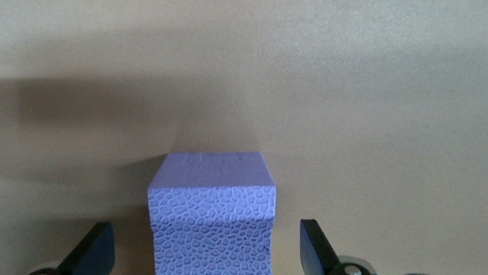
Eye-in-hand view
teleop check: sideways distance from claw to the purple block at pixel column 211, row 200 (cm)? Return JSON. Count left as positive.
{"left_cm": -0.3}
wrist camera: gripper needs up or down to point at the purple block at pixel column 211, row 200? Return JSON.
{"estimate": "up"}
